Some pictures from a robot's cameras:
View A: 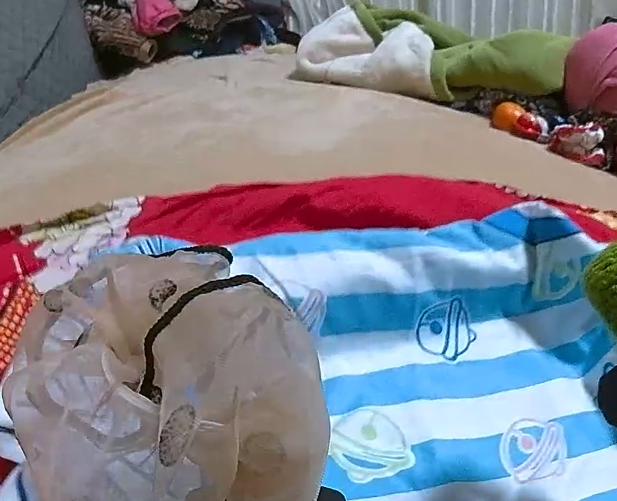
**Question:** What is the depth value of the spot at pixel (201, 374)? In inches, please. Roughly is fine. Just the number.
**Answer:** 3

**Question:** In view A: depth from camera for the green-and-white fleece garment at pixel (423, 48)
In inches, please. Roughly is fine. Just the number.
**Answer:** 30

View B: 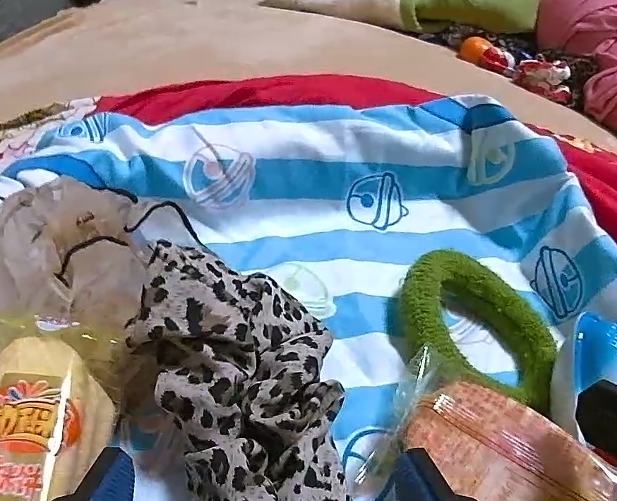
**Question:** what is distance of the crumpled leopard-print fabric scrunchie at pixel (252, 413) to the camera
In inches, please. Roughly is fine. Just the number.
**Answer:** 4

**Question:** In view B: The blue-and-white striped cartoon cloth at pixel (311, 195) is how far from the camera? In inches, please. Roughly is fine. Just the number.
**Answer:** 9

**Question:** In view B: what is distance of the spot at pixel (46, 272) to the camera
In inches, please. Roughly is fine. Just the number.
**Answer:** 5

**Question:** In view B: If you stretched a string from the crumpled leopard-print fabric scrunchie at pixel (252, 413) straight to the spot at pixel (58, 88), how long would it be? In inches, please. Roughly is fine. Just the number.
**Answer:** 19

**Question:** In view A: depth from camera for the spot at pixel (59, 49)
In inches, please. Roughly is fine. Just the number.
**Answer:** 41

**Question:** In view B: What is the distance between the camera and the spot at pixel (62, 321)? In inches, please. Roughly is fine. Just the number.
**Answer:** 5

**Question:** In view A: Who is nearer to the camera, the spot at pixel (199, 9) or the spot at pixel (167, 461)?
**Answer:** spot at pixel (167, 461)

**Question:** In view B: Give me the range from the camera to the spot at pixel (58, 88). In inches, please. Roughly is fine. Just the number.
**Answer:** 17

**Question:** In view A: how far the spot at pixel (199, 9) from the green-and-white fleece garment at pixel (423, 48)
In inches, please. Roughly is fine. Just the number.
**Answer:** 41

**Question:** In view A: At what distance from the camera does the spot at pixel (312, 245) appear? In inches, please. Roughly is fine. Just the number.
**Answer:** 9

